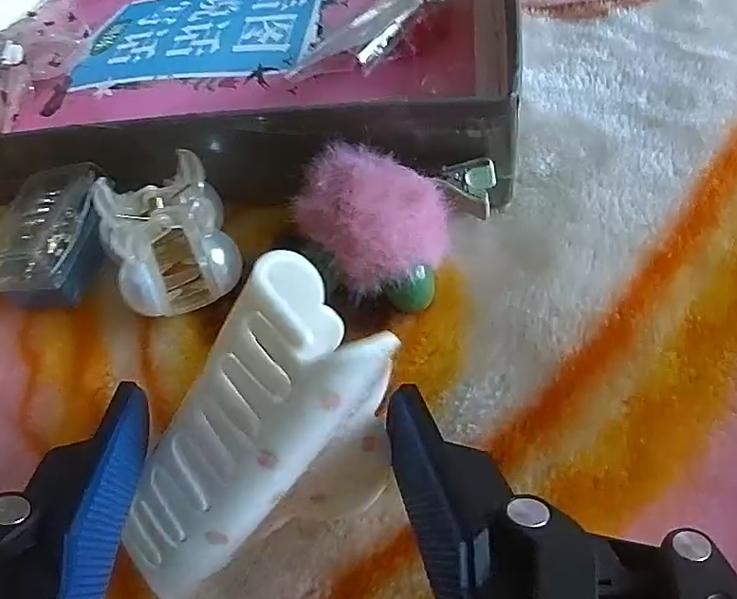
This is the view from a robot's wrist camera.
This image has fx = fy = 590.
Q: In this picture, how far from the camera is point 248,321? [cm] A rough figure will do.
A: Looks like 11 cm.
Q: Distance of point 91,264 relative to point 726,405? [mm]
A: roughly 179 mm
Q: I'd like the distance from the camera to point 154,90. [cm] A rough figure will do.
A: 22 cm or so.
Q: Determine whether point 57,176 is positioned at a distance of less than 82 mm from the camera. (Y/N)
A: N.
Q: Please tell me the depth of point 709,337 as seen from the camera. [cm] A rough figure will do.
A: Close to 13 cm.
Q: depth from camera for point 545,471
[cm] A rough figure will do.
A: Its depth is about 12 cm.
